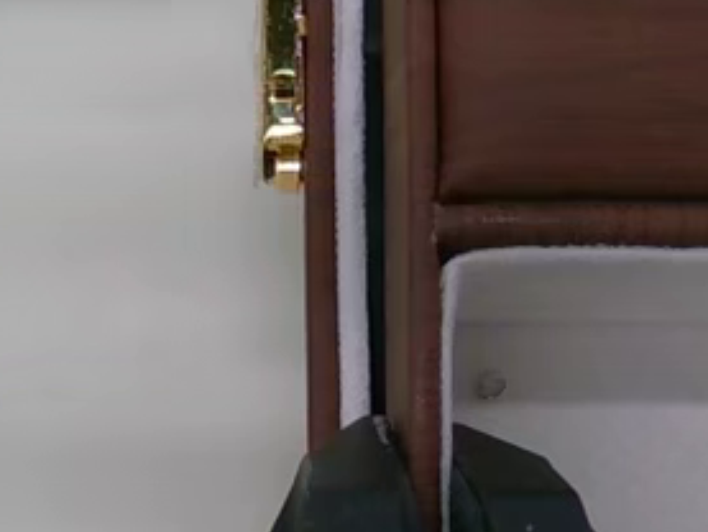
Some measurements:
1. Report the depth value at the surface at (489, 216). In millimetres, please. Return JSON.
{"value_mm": 82}
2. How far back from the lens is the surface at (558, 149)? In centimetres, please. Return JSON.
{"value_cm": 8}
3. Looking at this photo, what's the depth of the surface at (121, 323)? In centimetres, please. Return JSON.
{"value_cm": 18}
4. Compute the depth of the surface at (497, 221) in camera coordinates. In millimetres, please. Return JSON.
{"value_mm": 82}
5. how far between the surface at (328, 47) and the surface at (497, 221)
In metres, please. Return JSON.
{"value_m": 0.04}
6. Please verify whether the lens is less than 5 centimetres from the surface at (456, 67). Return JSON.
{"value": false}
